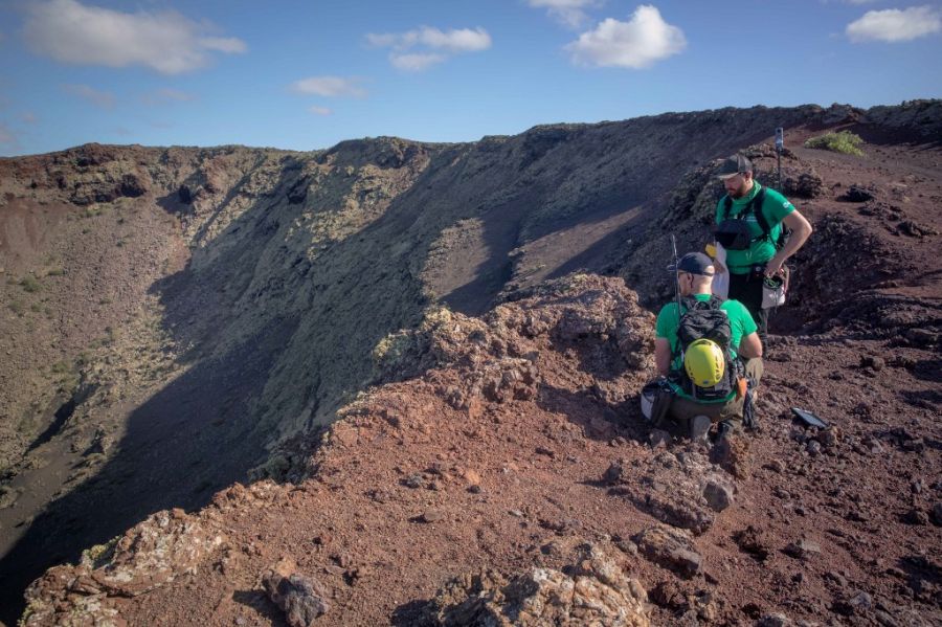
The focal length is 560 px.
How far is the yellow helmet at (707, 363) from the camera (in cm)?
330.9
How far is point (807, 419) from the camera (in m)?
3.918
